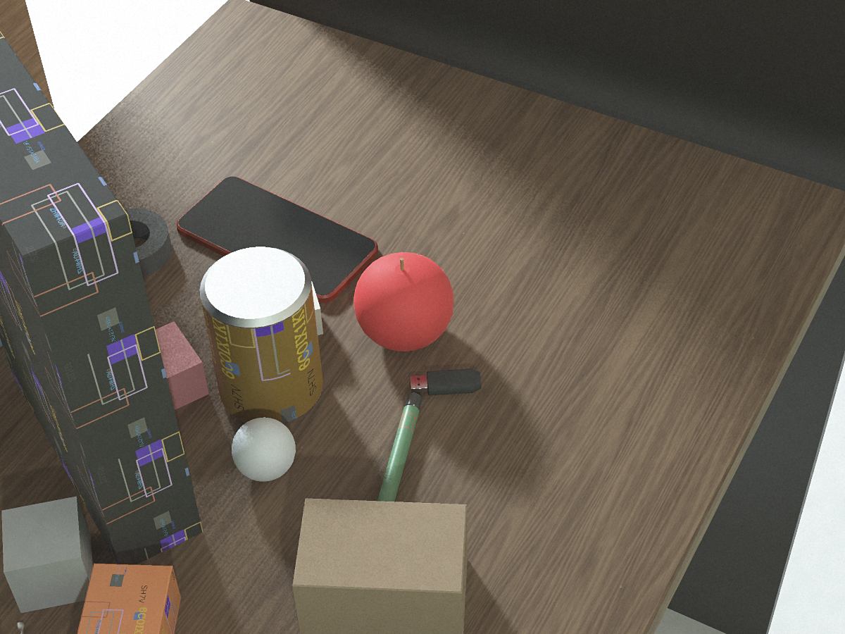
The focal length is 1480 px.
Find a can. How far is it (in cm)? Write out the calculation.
Location: (263, 334)
Edges: (250, 247), (270, 418)
Span in the image = √((270 - 250)² + (418 - 247)²) = 172 px
Actual span ≈ 11.9 cm
Depth = focal length · actual span / span in the image = 1480 · 11.9 / 172 = 102.4 cm
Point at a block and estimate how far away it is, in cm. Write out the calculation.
Location: (46, 554)
Edges: (37, 503), (56, 605)
Span in the image = √((56 - 37)² + (605 - 503)²) = 104 px
Actual span ≈ 6.6 cm
Depth = focal length · actual span / span in the image = 1480 · 6.6 / 104 = 93.9 cm
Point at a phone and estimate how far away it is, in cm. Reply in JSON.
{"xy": [279, 227], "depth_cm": 115.6}
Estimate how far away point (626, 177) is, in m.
1.197
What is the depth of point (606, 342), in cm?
107.7
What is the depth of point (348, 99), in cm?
127.4
